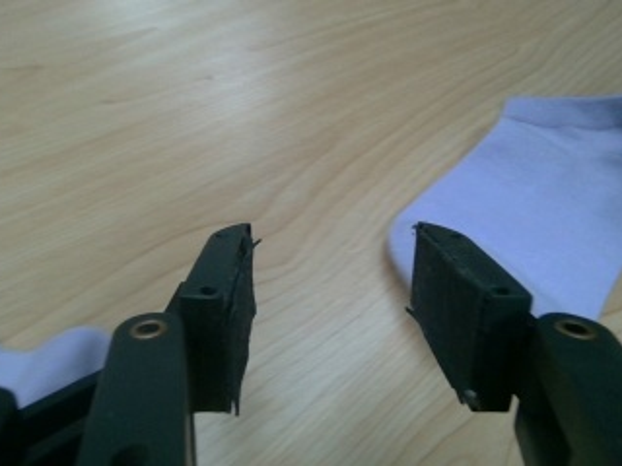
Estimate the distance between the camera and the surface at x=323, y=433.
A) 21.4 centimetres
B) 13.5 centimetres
B)
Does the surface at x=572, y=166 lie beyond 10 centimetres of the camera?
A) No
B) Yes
B)
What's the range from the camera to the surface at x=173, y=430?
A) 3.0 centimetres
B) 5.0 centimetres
B)
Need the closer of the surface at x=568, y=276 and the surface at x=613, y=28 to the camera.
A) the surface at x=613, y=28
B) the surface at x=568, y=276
B)
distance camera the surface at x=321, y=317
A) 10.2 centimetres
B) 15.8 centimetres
B)
